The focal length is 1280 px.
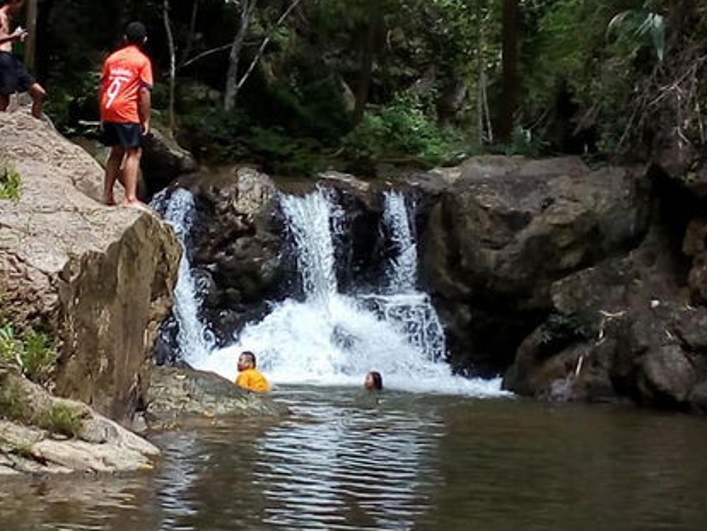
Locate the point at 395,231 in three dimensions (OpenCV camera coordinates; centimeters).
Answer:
(72, -59, 2227)

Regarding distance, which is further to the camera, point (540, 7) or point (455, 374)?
point (540, 7)

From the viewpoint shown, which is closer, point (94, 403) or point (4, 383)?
point (4, 383)

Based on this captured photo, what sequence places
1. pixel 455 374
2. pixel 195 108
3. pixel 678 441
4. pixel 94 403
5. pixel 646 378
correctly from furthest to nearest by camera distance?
1. pixel 195 108
2. pixel 455 374
3. pixel 646 378
4. pixel 678 441
5. pixel 94 403

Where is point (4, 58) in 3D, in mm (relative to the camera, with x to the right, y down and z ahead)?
(-3777, -2235, 13786)

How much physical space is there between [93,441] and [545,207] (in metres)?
13.5

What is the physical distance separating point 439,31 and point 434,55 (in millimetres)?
690

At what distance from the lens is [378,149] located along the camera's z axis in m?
26.1

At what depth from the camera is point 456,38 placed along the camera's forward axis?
35.6 m

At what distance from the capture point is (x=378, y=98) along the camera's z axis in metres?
34.0

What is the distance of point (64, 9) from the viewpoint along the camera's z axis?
25808 millimetres

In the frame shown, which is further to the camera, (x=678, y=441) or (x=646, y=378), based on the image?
(x=646, y=378)

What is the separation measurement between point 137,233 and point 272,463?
2.82 m

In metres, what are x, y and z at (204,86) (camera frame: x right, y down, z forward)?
(-3.09, -3.70, 26.45)

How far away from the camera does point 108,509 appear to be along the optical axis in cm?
728

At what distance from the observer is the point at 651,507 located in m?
8.50

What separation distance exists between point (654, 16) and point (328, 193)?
6.01 meters

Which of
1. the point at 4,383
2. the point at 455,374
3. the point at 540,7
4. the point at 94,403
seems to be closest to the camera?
the point at 4,383

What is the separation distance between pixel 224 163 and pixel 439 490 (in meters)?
14.6

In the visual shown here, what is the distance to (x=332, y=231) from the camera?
71.4 feet

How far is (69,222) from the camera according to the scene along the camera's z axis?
10.7 metres

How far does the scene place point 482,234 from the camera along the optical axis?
21.0 meters

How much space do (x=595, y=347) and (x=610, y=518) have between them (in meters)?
11.2
